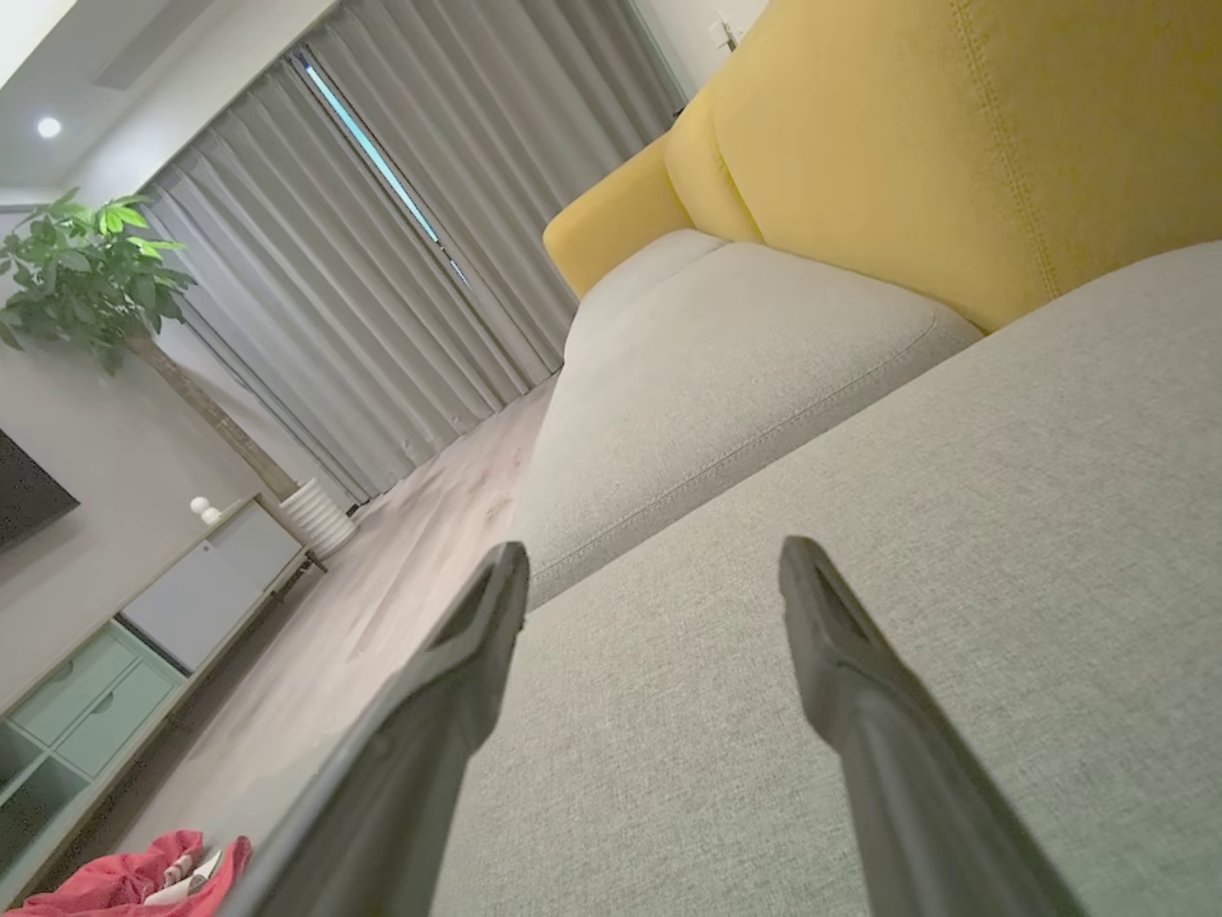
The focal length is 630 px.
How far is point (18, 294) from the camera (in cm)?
255.1
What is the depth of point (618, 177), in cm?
255.8
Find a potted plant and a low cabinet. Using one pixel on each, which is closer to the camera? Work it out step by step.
Potted plant: pixel (84, 266), depth: about 260.2 cm
Low cabinet: pixel (148, 625), depth: about 208.8 cm
Depths: 208.8 < 260.2
Answer: low cabinet
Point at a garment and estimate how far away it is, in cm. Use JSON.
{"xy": [135, 873], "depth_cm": 44.2}
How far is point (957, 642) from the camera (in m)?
0.231
